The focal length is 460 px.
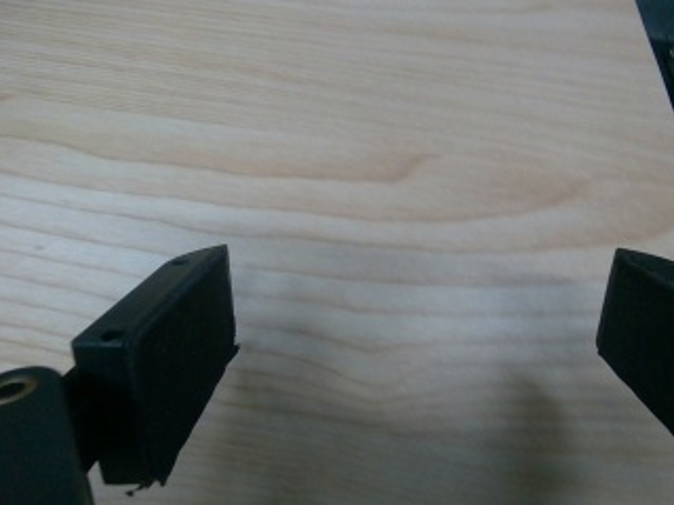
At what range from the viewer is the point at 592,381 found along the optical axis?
0.358 feet

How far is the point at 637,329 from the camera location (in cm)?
8.0

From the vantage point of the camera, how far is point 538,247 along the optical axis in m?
0.128

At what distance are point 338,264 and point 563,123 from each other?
0.317ft

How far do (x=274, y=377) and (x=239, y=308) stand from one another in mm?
20

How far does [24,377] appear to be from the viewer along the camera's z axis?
0.060m

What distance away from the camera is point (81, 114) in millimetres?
149

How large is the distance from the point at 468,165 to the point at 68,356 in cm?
12.1

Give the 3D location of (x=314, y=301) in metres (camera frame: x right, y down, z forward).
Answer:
(-0.005, 0.013, 0.119)

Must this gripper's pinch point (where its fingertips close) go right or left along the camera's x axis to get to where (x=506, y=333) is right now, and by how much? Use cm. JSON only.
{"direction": "right", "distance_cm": 2.7}

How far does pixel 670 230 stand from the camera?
0.434ft

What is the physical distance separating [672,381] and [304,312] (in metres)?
0.079

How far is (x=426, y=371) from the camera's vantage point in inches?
4.33

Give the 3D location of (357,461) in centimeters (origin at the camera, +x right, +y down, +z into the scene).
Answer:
(0.5, 4.6, 10.0)

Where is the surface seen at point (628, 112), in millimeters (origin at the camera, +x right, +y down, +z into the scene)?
(106, -51, 158)

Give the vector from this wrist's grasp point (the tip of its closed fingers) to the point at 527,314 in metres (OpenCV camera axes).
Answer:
(0.034, 0.010, 0.006)

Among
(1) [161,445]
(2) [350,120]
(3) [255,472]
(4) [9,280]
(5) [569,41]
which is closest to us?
(1) [161,445]

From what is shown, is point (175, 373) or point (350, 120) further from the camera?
point (350, 120)

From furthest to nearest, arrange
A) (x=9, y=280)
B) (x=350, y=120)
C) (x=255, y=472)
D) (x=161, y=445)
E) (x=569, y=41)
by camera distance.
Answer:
(x=569, y=41)
(x=350, y=120)
(x=9, y=280)
(x=255, y=472)
(x=161, y=445)

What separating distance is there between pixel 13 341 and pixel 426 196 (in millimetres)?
112

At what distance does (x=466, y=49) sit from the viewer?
0.564 feet

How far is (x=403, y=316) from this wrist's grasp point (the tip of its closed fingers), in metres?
0.012

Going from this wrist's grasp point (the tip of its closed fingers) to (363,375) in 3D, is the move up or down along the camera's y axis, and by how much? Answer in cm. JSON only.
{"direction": "down", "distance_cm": 2.3}

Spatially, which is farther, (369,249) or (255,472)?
(369,249)

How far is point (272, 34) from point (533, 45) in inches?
4.00

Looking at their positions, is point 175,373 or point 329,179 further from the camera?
point 329,179

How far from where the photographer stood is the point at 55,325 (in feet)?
0.375
